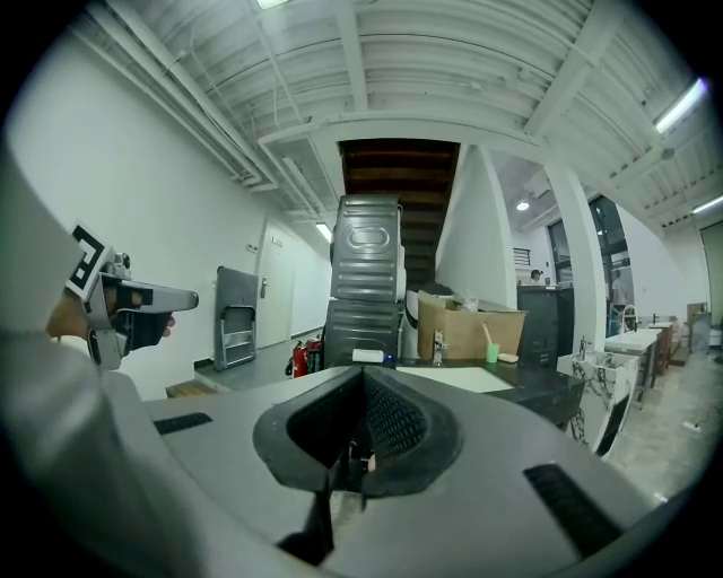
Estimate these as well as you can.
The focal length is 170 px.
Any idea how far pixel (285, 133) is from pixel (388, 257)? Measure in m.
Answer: approximately 1.49m
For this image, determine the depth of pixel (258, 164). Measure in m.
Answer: approximately 1.49m
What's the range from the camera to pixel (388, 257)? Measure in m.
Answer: approximately 1.19m
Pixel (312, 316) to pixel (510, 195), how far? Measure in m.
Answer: approximately 4.73m
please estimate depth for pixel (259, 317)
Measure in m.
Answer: approximately 2.28m
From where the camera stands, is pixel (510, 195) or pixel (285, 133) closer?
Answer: pixel (285, 133)
